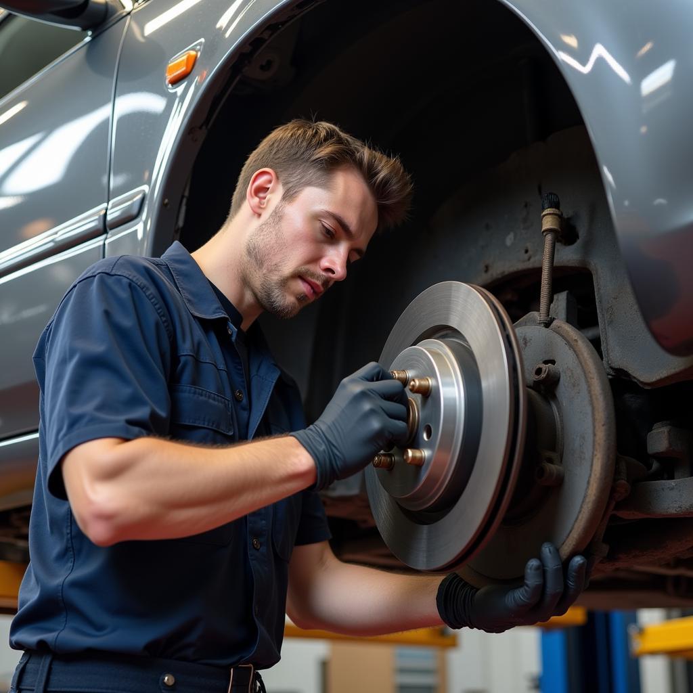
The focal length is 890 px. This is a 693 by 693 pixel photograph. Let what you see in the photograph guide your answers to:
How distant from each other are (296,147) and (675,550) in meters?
0.64

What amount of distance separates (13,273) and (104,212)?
20 cm

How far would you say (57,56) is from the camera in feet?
5.03

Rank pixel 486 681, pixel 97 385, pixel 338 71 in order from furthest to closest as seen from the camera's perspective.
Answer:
pixel 486 681 > pixel 338 71 > pixel 97 385

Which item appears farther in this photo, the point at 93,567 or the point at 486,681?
the point at 486,681

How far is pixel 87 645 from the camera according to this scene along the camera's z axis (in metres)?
0.88

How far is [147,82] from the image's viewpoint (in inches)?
46.5

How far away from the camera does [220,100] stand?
1.11m

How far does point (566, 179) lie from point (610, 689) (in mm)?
2701

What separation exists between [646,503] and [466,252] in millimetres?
430

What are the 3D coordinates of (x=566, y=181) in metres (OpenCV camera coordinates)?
(0.25, -0.19, 1.04)

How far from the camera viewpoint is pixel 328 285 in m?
1.12

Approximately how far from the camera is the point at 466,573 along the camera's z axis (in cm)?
102

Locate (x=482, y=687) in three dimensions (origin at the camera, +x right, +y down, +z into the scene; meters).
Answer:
(1.01, 2.53, 6.64)

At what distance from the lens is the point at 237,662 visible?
3.24 ft

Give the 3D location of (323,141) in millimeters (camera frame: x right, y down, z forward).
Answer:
(-28, -255, 1112)

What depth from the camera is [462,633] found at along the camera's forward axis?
6.55 metres

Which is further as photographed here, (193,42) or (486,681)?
(486,681)

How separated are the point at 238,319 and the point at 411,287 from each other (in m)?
0.28

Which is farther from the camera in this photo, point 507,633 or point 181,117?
point 507,633

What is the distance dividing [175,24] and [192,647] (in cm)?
79

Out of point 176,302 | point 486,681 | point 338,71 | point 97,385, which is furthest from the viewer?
point 486,681

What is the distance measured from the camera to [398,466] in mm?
958
